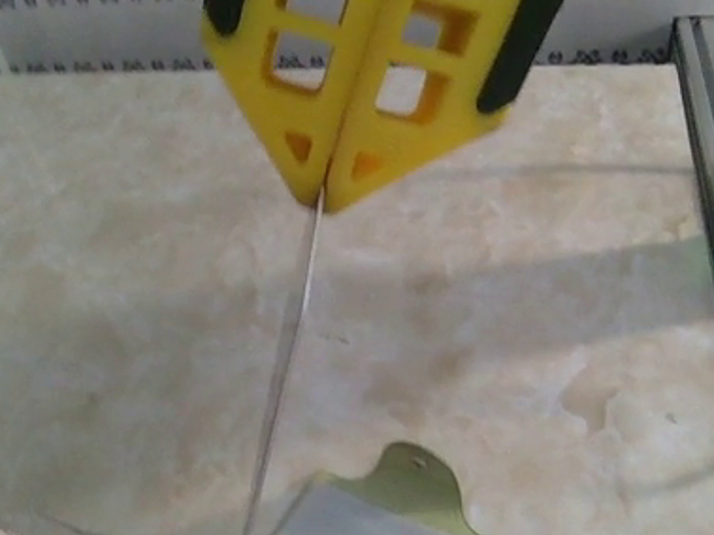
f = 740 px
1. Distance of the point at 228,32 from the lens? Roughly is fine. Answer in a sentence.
The camera depth at the point at 228,32 is 117 millimeters.
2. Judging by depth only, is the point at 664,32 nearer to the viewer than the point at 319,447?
no
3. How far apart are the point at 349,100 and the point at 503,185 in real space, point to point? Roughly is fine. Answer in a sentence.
Between the point at 349,100 and the point at 503,185, the distance is 428 millimeters.
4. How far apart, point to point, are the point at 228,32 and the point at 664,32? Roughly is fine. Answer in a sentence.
The estimated distance from the point at 664,32 to the point at 228,32 is 668 millimeters.
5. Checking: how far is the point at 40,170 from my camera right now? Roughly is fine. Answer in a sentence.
In camera coordinates, the point at 40,170 has a depth of 632 millimeters.
